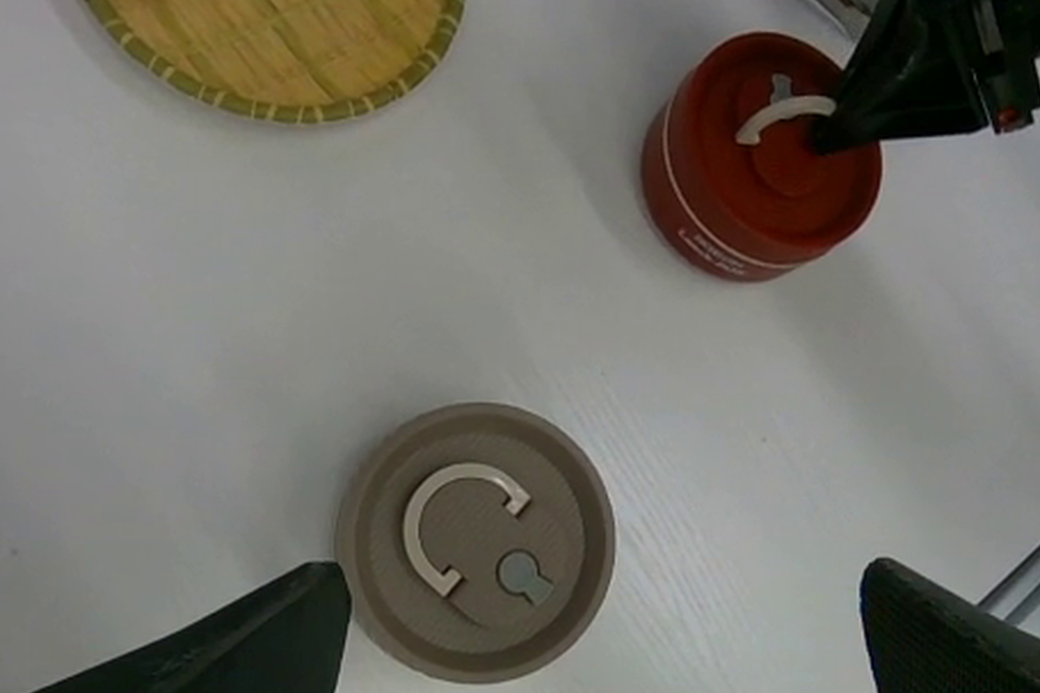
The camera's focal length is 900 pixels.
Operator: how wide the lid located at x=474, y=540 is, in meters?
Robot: Approximately 0.113 meters
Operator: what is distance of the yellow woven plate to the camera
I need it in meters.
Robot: Approximately 0.415 meters
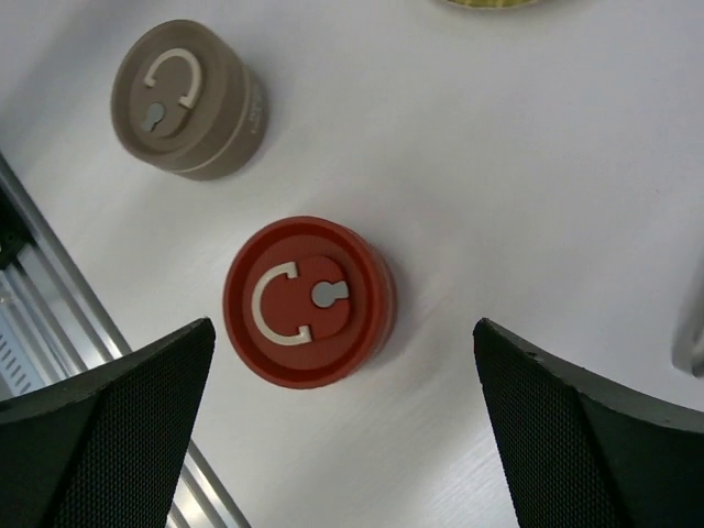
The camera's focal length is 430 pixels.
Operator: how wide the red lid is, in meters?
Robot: Approximately 0.115 meters
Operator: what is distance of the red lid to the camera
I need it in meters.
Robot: Approximately 0.285 meters
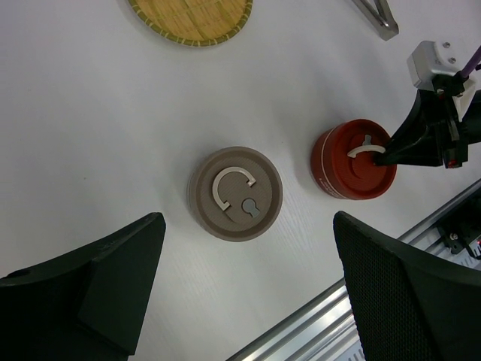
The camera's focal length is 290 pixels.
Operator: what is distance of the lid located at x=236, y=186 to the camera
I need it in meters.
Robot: Approximately 0.354 meters
